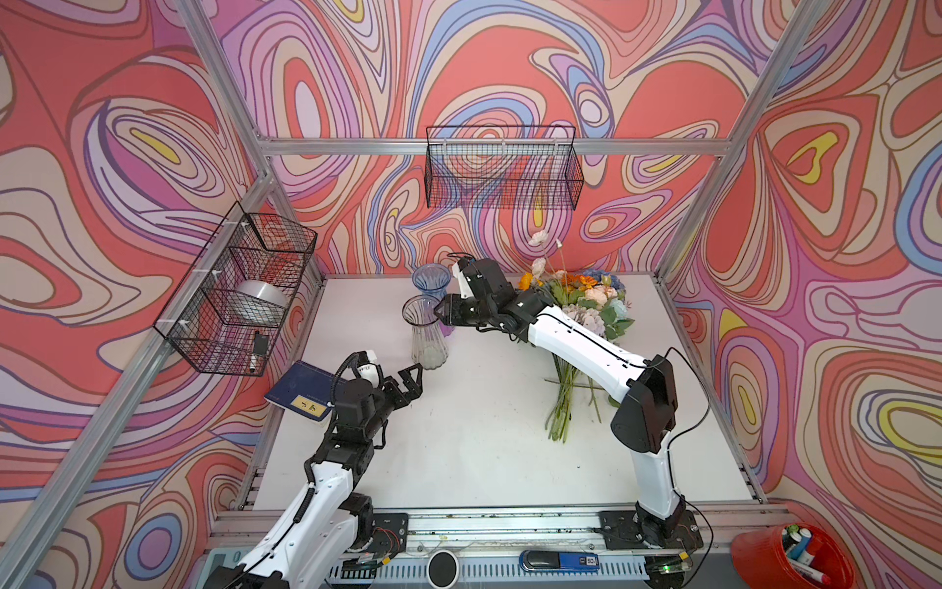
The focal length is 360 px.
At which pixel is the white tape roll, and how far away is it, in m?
(261, 303), 0.712 m
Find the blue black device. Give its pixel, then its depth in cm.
(533, 561), 66.5 cm
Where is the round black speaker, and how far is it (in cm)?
(442, 567), 66.3 cm
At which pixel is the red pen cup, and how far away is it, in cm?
(795, 554), 66.5 cm
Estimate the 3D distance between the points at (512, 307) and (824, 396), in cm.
63.6
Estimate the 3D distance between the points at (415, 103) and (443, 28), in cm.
16.6
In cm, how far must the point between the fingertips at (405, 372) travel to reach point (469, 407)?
20.8
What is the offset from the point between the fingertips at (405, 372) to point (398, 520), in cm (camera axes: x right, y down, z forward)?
0.2, 29.5, -8.5
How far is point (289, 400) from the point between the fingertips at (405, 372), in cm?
33.3
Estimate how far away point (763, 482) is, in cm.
85.0
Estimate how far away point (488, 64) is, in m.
0.82
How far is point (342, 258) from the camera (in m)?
1.22
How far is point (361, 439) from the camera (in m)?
0.64
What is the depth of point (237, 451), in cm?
83.5
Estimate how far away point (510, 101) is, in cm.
88.3
